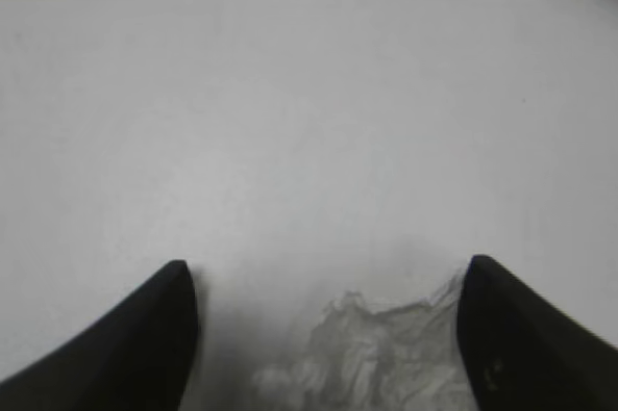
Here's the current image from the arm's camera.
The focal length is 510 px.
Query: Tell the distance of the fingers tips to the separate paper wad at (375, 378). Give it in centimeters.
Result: 1.9 centimeters
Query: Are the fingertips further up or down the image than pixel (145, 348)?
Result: up
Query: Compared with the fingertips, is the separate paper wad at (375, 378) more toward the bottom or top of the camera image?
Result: bottom
